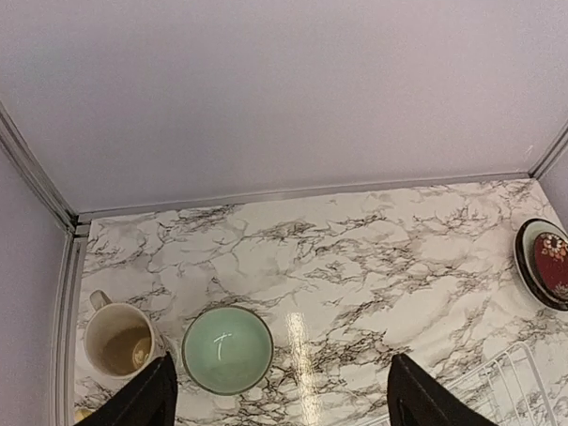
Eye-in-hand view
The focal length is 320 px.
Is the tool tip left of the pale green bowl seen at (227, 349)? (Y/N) N
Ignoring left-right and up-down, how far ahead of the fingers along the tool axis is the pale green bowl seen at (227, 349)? 24.3 cm
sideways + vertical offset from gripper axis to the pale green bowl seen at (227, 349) left: 7.6 cm, then down: 27.7 cm
